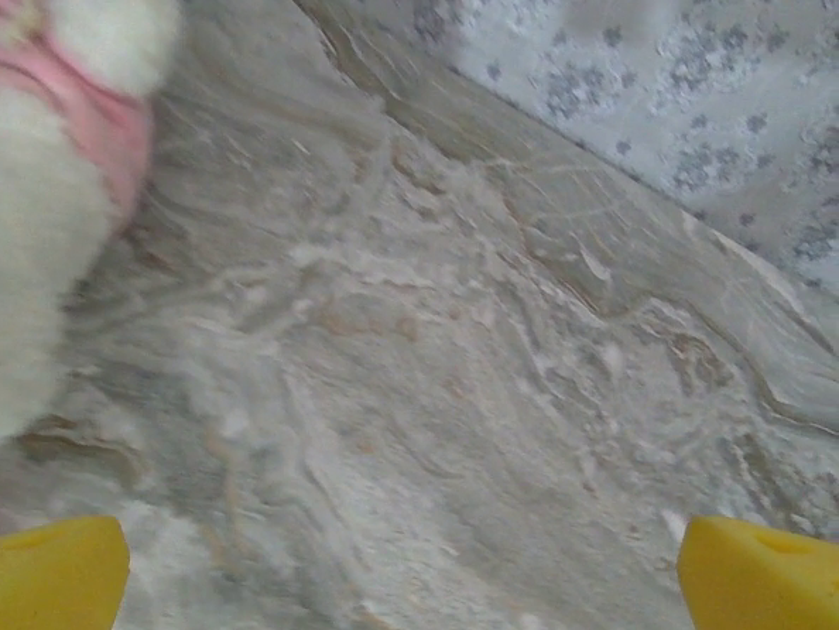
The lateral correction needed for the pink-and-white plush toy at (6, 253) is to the left.
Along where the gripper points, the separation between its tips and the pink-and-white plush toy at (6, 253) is 10.8 centimeters.
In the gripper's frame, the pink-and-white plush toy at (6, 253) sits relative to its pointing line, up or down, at 1.9 centimeters up.
